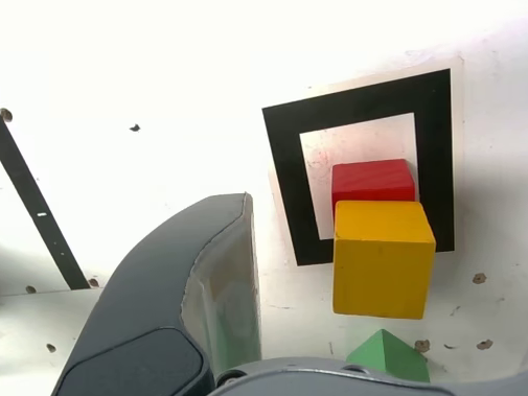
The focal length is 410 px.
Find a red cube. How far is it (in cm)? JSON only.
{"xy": [372, 179], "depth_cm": 20.9}
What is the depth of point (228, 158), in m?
0.249
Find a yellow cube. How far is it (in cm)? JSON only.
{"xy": [383, 257], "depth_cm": 16.9}
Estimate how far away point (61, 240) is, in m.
0.309
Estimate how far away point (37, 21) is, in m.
0.231
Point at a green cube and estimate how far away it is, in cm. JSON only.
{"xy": [389, 356], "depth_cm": 26.7}
